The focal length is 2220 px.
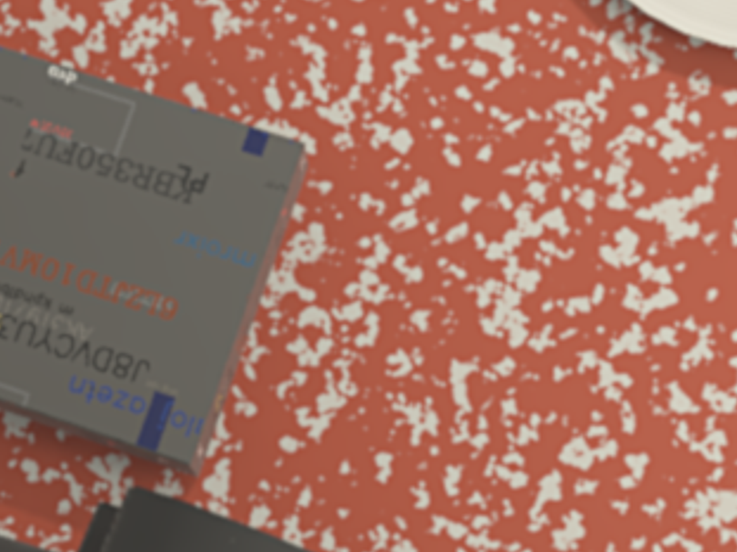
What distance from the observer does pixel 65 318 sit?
0.70 meters

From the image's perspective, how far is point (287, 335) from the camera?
733mm

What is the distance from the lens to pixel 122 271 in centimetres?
70.5

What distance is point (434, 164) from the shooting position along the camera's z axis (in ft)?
2.44

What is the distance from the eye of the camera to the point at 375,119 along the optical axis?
74.8cm

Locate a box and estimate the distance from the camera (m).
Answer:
(72, 249), 0.707 m

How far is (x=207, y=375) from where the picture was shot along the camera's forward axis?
2.290 ft

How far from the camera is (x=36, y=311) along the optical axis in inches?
27.66
